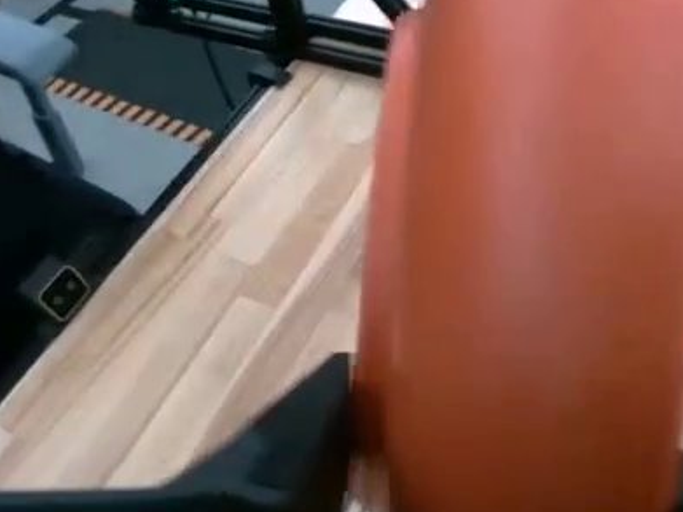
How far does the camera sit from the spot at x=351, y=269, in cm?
The depth is 56 cm.

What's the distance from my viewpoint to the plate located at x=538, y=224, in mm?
It's 57 mm away.

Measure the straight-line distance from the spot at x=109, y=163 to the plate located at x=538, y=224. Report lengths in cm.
Just about 196 cm.

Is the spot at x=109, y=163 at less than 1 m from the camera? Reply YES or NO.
NO

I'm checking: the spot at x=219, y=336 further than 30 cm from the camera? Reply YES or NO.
YES

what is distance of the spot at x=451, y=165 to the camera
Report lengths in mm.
It's roughly 64 mm from the lens.

